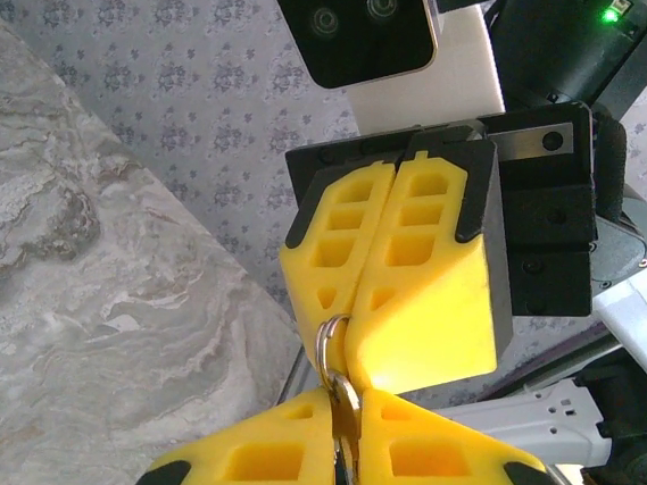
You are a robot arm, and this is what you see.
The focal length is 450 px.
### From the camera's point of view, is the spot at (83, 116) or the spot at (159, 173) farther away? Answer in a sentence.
I think the spot at (159, 173).

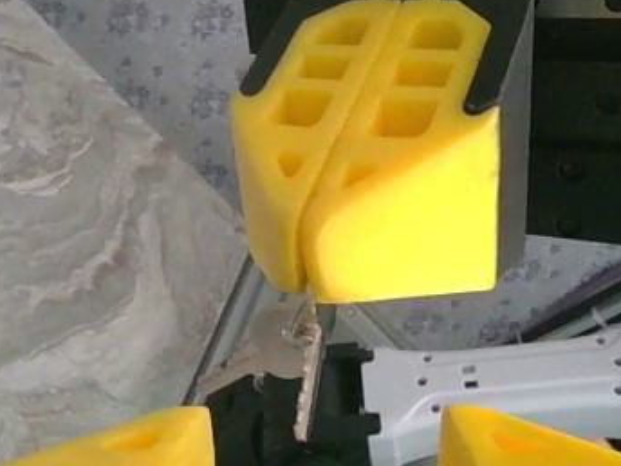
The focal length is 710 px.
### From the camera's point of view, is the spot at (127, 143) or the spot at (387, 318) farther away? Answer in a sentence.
I think the spot at (387, 318).

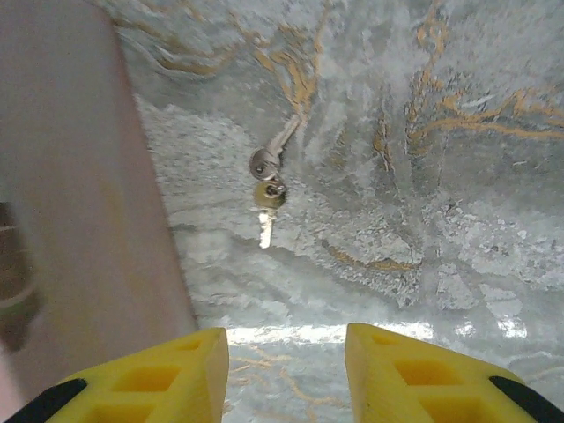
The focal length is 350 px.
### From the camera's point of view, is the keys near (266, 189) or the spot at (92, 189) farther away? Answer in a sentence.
I think the keys near (266, 189).

